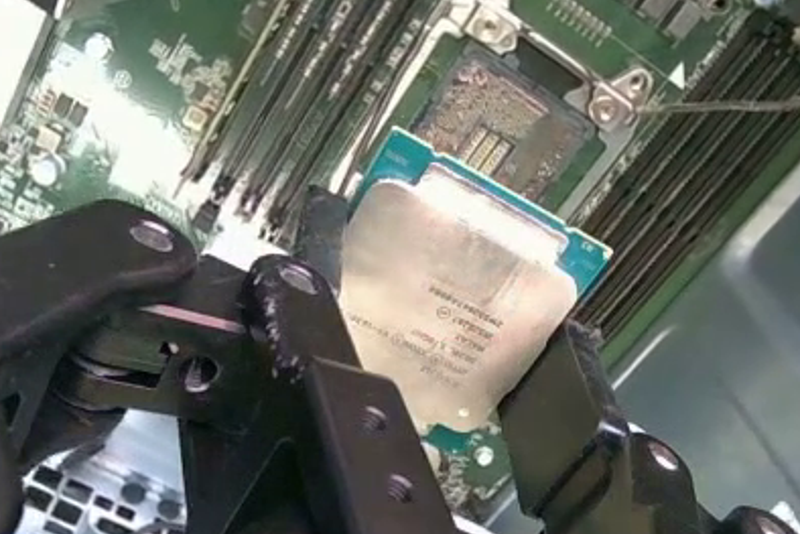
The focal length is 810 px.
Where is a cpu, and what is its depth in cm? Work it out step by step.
Position in the image: (459, 311)
Opposite edges: (346, 236), (538, 352)
Size in pixels = sqrt((538 - 346)**2 + (352 - 236)**2) = 224 px
Actual size ~ 4.1 cm
Distance = focal length * actual size / size in pixels = 810 * 4.1 / 224 = 14.8 cm
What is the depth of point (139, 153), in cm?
26.9
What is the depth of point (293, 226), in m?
0.280
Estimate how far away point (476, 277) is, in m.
0.138
